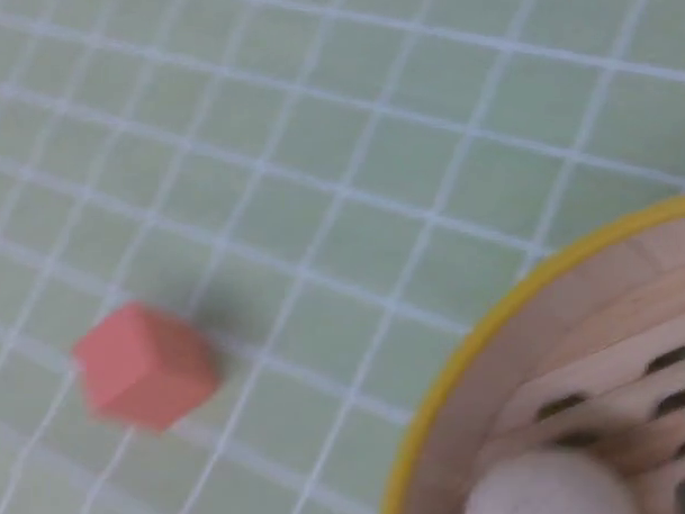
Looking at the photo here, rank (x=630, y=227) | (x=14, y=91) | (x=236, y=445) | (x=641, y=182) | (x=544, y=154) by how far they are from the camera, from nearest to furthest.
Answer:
(x=630, y=227) < (x=641, y=182) < (x=544, y=154) < (x=236, y=445) < (x=14, y=91)

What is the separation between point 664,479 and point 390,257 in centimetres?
15.6

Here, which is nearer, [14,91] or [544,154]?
[544,154]

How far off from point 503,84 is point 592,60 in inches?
1.49

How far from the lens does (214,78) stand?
19.80 inches

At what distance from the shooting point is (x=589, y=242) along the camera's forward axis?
292mm

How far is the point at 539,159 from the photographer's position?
38.3cm

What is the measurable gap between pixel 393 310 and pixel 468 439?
0.314 ft

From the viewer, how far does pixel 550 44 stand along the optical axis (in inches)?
15.67

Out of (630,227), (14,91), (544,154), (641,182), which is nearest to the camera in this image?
(630,227)

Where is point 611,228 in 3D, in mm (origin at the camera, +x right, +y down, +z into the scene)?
(78, -9, 290)

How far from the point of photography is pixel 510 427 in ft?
1.041

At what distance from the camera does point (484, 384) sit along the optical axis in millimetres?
308

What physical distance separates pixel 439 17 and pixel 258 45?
98 millimetres

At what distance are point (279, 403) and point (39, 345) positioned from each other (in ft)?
0.484

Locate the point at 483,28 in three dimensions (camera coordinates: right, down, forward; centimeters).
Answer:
(5.8, -9.4, 42.0)

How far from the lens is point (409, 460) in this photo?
0.977ft

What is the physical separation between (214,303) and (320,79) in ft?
0.357

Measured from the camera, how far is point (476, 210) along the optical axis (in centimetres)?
39.2

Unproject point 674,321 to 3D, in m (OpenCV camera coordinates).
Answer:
(0.101, 0.019, 0.301)

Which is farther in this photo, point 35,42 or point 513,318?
point 35,42

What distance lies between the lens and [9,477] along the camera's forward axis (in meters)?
0.488

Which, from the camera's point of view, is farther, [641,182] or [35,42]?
[35,42]
